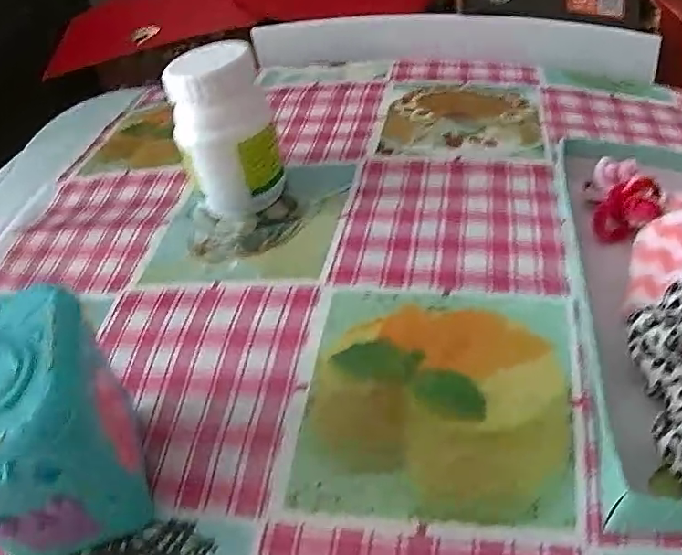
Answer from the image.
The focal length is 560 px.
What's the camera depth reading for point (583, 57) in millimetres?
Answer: 488
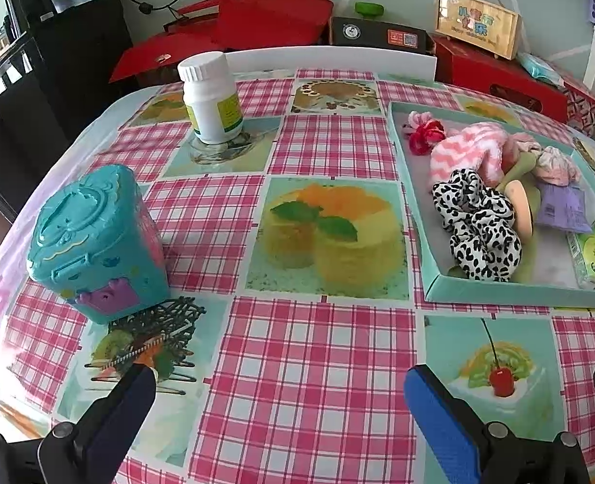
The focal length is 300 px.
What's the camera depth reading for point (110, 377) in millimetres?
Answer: 159
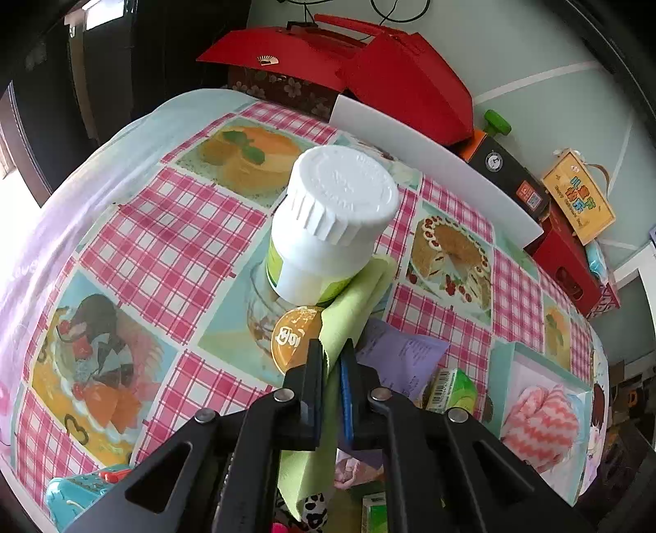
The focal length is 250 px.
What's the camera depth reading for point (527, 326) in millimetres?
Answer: 241
